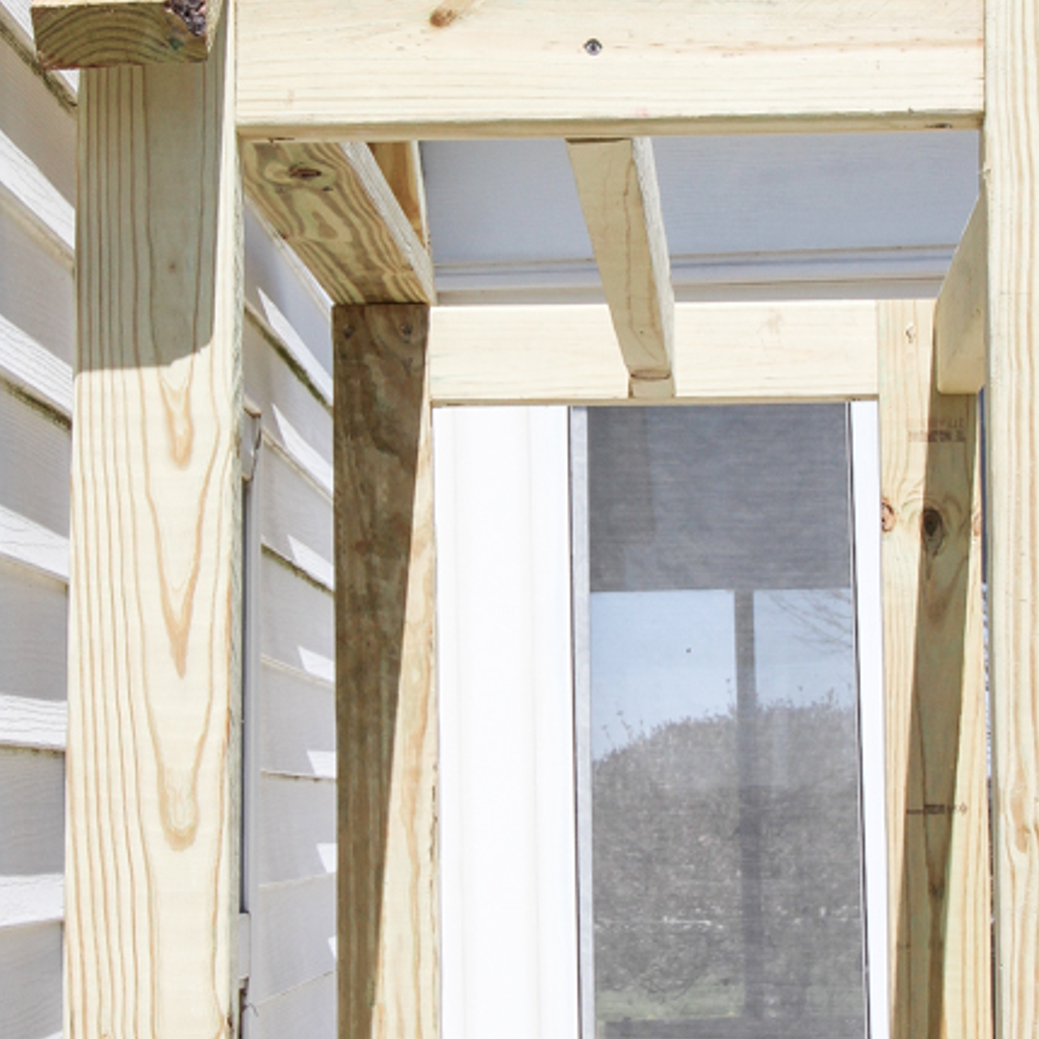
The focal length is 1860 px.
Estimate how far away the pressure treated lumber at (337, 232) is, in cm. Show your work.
Edges: (243, 144), (431, 300)
Physical size ≈ 24.7 cm
Apparent size = sqrt((431 - 243)^2 + (300 - 144)^2) = 244 px
Depth = focal length * physical size / apparent size = 1860 * 24.7 / 244 = 188.3 cm
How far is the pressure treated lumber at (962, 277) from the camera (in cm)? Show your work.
Edges: (981, 185), (981, 388)
Physical size ≈ 22.6 cm
Apparent size = 388 - 185 = 203 px
Depth = focal length * physical size / apparent size = 1860 * 22.6 / 203 = 207.1 cm
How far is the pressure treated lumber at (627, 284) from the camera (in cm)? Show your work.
Edges: (609, 140), (647, 400)
Physical size ≈ 23.4 cm
Apparent size = sqrt((647 - 609)^2 + (400 - 140)^2) = 263 px
Depth = focal length * physical size / apparent size = 1860 * 23.4 / 263 = 165.5 cm
